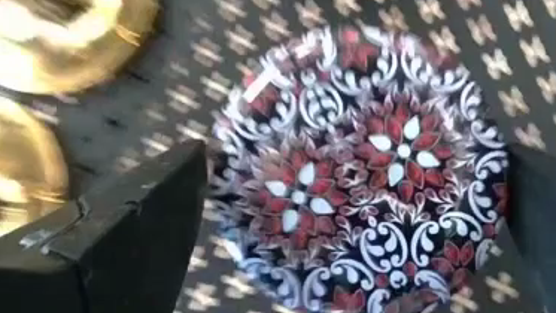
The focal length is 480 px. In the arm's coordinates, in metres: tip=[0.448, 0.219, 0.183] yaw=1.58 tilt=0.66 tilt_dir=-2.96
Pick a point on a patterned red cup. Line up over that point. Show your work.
Patterned red cup: pixel (361, 175)
Going straight down, the gripper lands at: (355, 174)
Gap right in the image ≈ 0.002 m
Gap up in the image ≈ -0.002 m
Image right, in the arm's axes = (cos(yaw), sin(yaw)) = (cos(1.58), sin(1.58)) = (-0.009, 1.000)
Image up, in the arm's axes = (-sin(yaw), cos(yaw)) = (-1.000, -0.009)
Move = gap right * image right + gap up * image up = 0.002 * (-0.009, 1.000) + (-0.002) * (-1.000, -0.009) = (0.002, 0.002) m
Target = tip + move = (0.448, 0.219) + (0.002, 0.002) = (0.450, 0.221) m
Distance to move = sqrt(0.002^2 + 0.002^2) = 0.003 m
Already lined up (within 0.02 m)? 0.003 < 0.02, so yes
